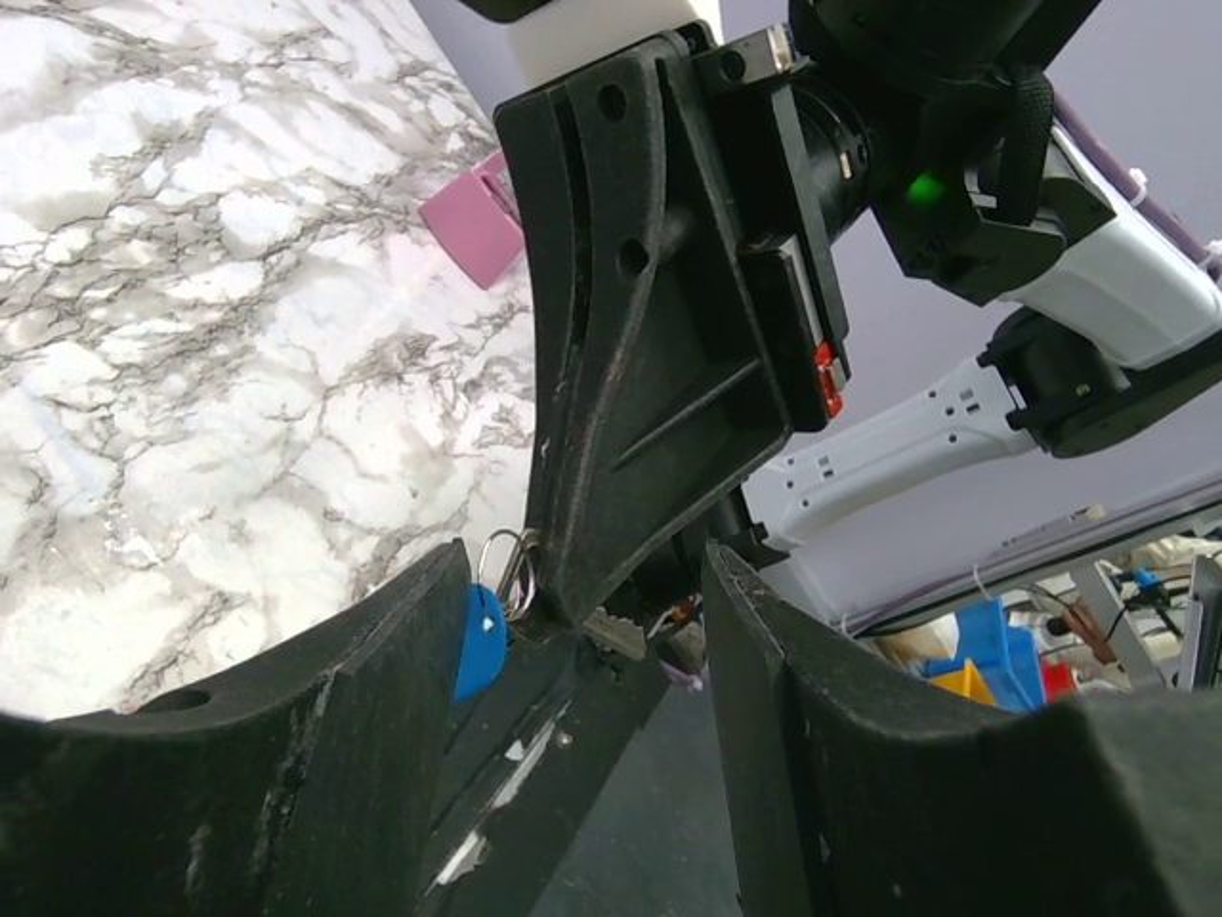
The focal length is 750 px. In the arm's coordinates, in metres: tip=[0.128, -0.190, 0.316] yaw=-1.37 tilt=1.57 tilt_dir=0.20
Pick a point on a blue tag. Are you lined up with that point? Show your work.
Blue tag: pixel (485, 644)
Where the gripper would land, going straight down: (529, 591)
Gap right in the picture ≈ -0.008 m
Gap up in the picture ≈ -0.014 m
Picture right, in the arm's axes = (cos(yaw), sin(yaw)) = (cos(-1.37), sin(-1.37)) = (0.199, -0.980)
Picture up, in the arm's axes = (-sin(yaw), cos(yaw)) = (0.980, 0.199)
Move = gap right · picture right + gap up · picture up = -0.008 · (0.199, -0.980) + (-0.014) · (0.980, 0.199) = (-0.015, 0.005) m
New position = tip + move = (0.128, -0.190) + (-0.015, 0.005) = (0.113, -0.185) m
Length of the move = √((-0.015)² + 0.005²) = 0.016 m
Lined up (within 0.02 m)? 0.016 < 0.02, so yes
